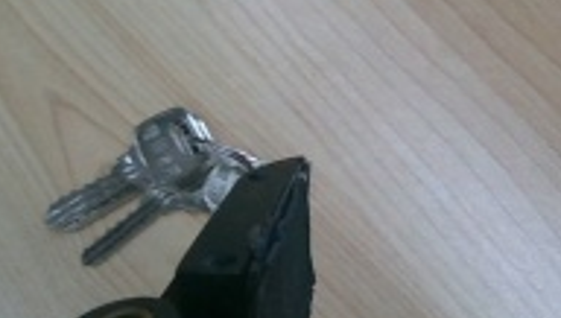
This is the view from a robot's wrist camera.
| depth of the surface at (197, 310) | 7 centimetres |
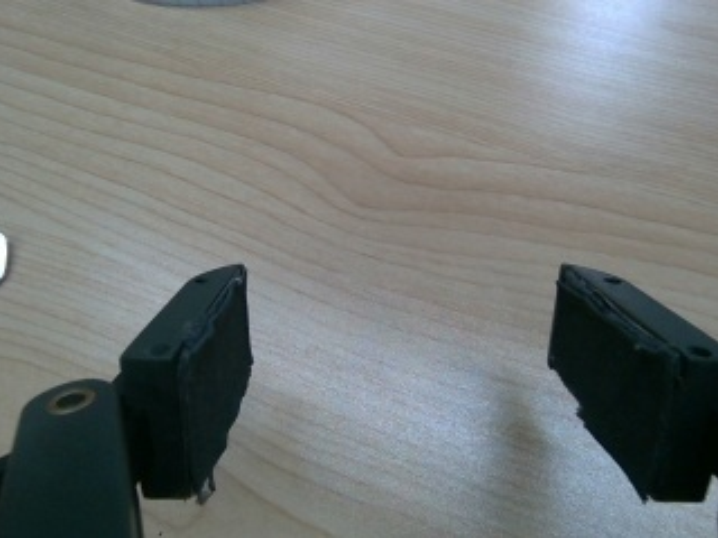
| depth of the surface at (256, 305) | 14 centimetres |
